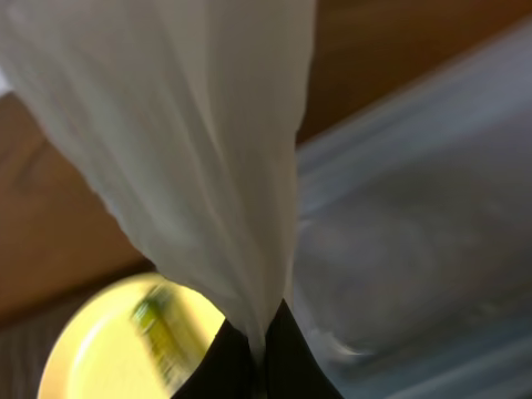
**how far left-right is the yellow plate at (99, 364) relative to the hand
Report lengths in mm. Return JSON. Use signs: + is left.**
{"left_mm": 123}

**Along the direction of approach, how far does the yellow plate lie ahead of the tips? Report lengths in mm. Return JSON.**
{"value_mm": 128}

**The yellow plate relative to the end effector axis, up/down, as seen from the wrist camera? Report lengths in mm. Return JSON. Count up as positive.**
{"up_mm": -164}

